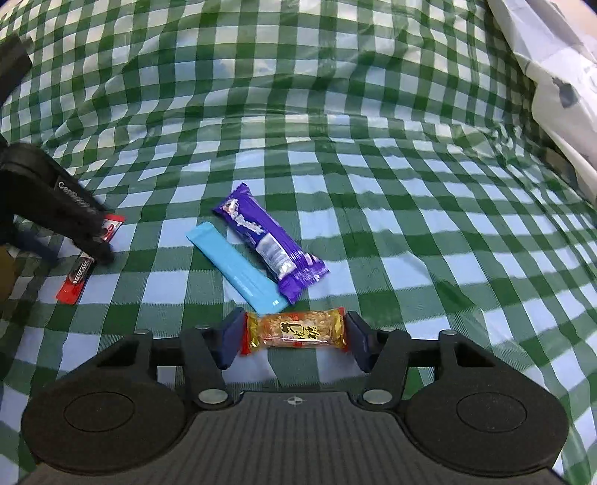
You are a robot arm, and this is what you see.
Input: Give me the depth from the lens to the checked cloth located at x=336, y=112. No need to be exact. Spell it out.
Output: Thirty-eight centimetres
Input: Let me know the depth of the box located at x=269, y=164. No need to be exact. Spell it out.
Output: Not in frame
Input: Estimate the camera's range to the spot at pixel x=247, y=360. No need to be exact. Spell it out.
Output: Fourteen centimetres
